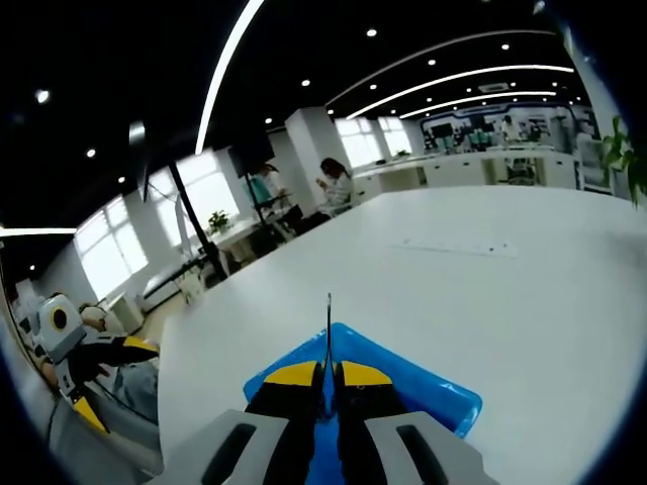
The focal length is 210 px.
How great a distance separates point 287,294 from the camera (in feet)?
1.405

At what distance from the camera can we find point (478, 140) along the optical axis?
11.207ft

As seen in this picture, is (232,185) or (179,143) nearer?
(179,143)

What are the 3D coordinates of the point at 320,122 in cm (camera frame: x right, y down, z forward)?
(-10.1, -268.4, 356.0)

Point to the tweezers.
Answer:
(328, 328)

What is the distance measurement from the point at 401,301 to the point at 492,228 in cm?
29.7

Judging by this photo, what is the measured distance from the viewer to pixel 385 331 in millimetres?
248

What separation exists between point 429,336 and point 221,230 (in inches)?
118.13

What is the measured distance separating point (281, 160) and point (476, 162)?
12.642 feet

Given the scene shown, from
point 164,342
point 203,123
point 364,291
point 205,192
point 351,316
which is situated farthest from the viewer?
point 205,192

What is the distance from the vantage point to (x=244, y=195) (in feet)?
13.403

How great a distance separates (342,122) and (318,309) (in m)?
5.684

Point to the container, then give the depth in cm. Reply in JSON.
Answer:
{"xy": [431, 389], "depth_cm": 12.0}

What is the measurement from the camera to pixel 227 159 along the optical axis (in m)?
3.780

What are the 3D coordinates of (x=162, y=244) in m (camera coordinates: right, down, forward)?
(-3.149, -0.303, 3.215)

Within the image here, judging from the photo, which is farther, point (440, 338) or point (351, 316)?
point (351, 316)

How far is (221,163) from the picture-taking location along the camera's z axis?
371.7cm

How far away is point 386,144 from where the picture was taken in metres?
5.480

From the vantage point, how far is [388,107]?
4.685 m
